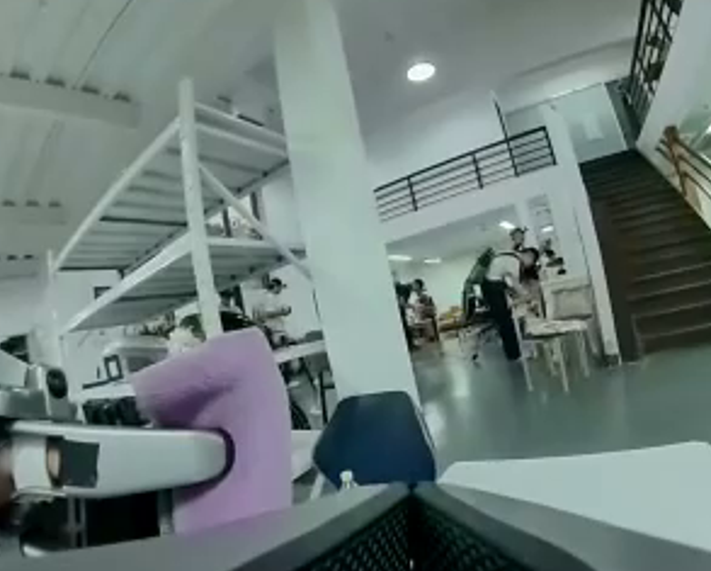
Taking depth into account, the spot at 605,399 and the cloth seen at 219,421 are 2.40m apart.
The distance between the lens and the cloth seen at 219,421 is 0.17m.
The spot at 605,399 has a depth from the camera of 1.86m.
